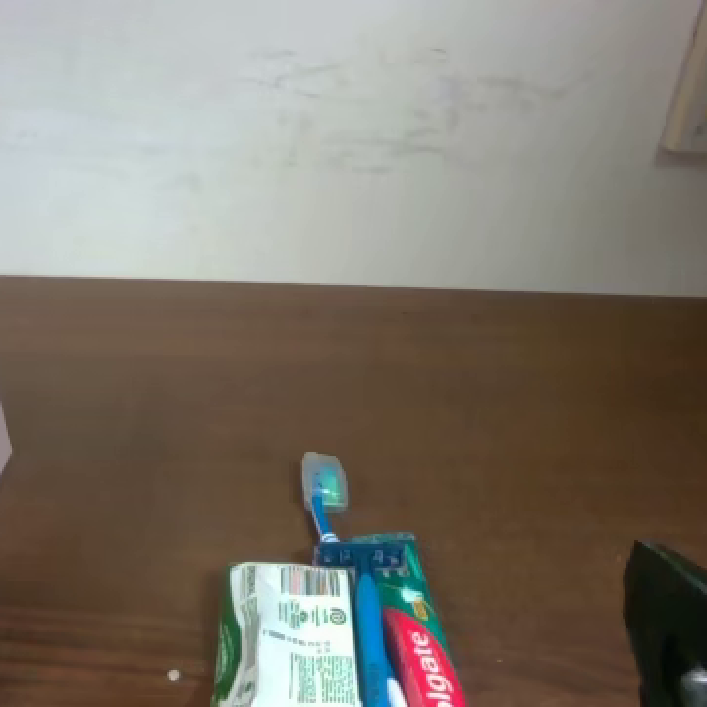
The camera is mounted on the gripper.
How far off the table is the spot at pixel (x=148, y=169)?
4.2 inches
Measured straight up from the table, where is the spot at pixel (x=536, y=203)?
3.4 inches
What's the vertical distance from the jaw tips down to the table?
6.8 inches
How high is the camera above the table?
9.8 inches
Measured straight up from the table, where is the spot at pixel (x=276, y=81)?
7.3 inches
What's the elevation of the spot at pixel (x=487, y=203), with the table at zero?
3.4 inches
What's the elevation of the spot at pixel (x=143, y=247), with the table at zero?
1.3 inches
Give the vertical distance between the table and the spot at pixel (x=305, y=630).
1.1 inches
